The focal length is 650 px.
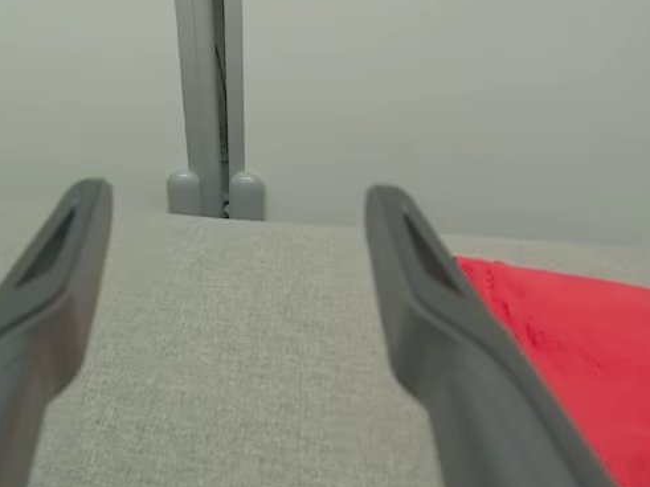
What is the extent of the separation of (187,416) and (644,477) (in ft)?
0.54

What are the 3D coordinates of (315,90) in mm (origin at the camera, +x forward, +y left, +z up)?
(626, 10, 152)

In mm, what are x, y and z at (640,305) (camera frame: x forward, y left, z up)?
(309, -139, -26)

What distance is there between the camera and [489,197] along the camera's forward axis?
680 mm

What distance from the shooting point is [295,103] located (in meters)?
0.64

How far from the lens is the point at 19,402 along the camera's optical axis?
2.71 inches

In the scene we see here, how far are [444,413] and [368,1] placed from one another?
1.798ft

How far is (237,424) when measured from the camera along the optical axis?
267mm

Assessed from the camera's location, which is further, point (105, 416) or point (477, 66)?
point (477, 66)

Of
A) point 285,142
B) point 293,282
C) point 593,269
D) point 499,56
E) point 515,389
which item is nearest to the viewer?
point 515,389

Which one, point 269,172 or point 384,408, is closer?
point 384,408

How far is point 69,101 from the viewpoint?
25.37 inches

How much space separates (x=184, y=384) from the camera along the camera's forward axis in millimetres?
280

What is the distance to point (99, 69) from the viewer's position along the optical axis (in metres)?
0.62

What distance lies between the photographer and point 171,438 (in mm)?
257

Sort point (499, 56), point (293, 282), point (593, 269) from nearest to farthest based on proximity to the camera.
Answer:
point (293, 282)
point (593, 269)
point (499, 56)

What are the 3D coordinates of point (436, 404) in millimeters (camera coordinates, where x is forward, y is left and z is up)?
(83, -13, -19)

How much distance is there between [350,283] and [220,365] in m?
0.09

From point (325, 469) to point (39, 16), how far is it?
540 millimetres

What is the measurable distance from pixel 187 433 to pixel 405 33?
0.44m

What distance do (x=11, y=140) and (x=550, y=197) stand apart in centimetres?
57.7

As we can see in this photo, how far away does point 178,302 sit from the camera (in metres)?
0.33
